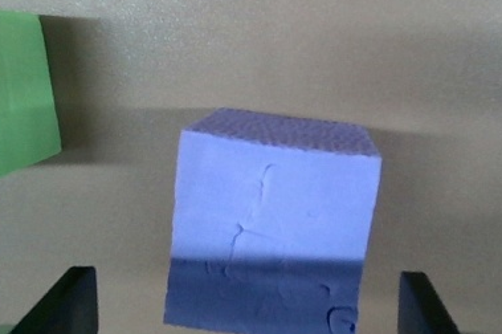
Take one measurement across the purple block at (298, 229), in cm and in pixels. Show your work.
Real size ≈ 5.8 cm
Edge pixels: (175, 211), (367, 240)
Size in pixels = √((367 − 175)² + (240 − 211)²) = 194 px
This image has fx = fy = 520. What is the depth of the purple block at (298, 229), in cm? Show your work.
Distance = focal length × real size / size in pixels = 520 × 5.8 / 194 = 15.5 cm
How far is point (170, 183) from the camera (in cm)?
21.4
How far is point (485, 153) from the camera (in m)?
0.202
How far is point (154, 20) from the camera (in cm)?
20.6
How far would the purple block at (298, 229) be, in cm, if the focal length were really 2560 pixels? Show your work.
Distance = focal length × real size / size in pixels = 2560 × 5.8 / 194 = 76.5 cm
